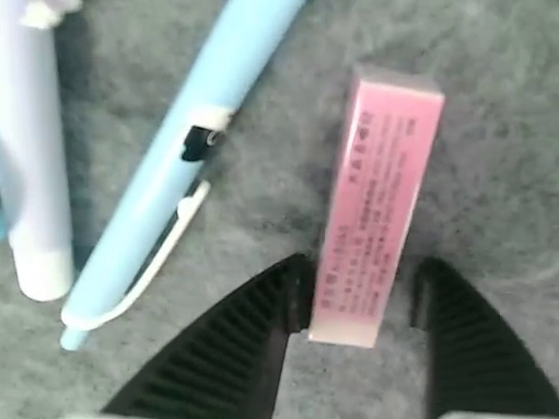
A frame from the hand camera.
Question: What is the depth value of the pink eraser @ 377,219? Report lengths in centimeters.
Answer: Approx. 10.2 cm

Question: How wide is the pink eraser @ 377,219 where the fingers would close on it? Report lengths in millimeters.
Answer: Approx. 17 mm

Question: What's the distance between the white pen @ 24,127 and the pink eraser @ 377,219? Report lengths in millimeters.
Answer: Approx. 71 mm

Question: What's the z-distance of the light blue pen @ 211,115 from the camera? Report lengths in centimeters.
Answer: Approx. 9.4 cm

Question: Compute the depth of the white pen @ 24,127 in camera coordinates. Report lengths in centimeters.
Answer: Approx. 9.5 cm

